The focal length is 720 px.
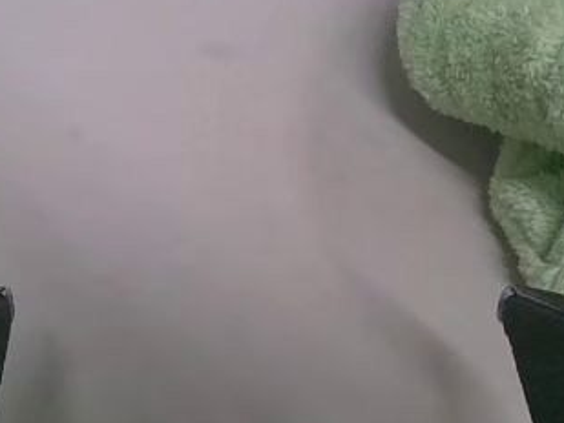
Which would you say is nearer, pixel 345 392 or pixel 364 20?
pixel 345 392

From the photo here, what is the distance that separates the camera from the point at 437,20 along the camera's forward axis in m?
0.144

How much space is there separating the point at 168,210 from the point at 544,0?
7.7 cm

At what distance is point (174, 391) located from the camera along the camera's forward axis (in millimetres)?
125

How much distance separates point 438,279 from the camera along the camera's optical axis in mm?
138

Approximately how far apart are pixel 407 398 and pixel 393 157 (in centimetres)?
5.3

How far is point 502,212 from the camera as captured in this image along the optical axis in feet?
0.466

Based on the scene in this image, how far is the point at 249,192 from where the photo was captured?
15.1 cm

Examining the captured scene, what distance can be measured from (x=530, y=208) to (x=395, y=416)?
0.150ft

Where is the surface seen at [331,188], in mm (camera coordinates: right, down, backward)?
(10, -4, -151)

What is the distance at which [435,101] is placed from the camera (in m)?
0.149

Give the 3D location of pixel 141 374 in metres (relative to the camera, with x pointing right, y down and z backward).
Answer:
(-0.025, 0.030, -0.127)

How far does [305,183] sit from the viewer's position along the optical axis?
0.498ft

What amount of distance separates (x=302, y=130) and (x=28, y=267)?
2.56 inches

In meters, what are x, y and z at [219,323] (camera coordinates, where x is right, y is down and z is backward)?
(-0.011, 0.021, -0.133)

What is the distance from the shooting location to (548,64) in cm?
12.3

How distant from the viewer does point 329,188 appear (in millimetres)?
151

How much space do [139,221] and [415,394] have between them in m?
0.063

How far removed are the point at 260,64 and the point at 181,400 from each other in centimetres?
8.3
